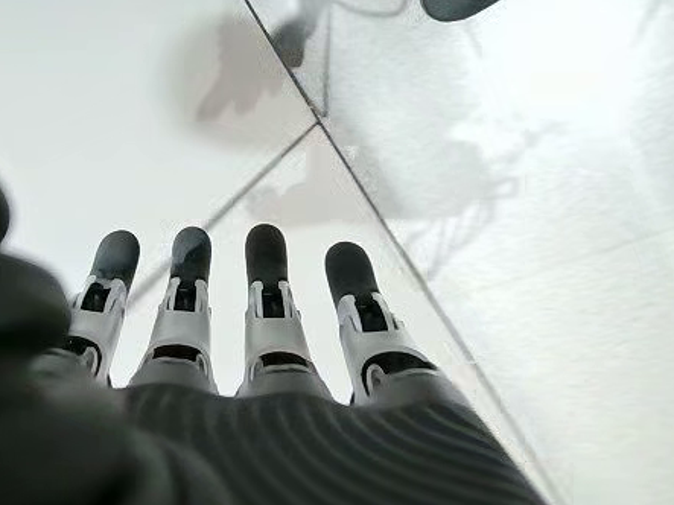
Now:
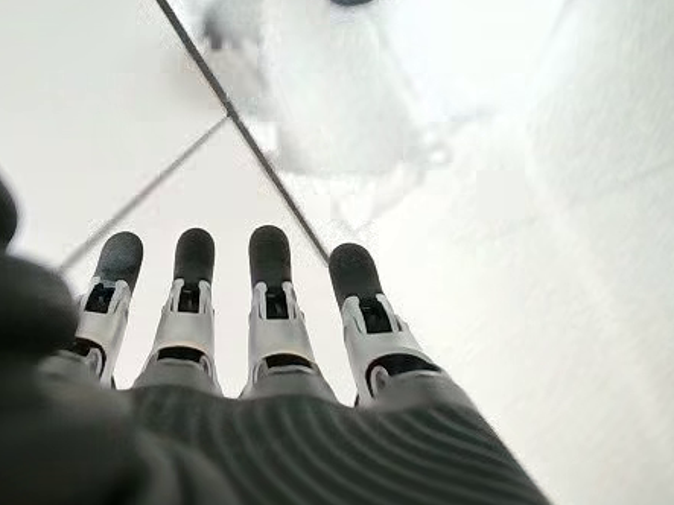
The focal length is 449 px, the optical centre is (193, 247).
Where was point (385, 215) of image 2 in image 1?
[477, 229]
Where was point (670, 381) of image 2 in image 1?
out of view
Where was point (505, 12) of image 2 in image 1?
[612, 22]
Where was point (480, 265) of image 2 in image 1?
[582, 284]
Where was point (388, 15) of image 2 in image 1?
[484, 30]
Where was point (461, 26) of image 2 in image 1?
[564, 36]
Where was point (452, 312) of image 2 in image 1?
[550, 334]
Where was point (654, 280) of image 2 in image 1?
out of view
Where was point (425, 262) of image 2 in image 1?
[520, 279]
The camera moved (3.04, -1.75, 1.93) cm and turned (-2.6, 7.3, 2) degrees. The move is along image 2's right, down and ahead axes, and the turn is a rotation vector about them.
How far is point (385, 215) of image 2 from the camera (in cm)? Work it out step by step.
Same point in image 1: (477, 229)
Lens distortion: small
Without the rotation = (477, 229) rotated by (2.6, -7.3, -2) degrees = (402, 202)
Shift in x = 402 − 385 = 17 px
Pixels from centre = 402 − 193 = 209 px
Depth = (focal length × move right − pixels from centre × move ahead) ÷ shift = (449 × 3.04 − 209 × 1.93) ÷ 17 = (1364.96 − 403.37) ÷ 17 = 961.59 ÷ 17 = 56.6 cm
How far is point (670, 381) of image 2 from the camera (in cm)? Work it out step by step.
Same point in image 1: out of view, so can't triangulate
Depth ≈ 54.5 cm
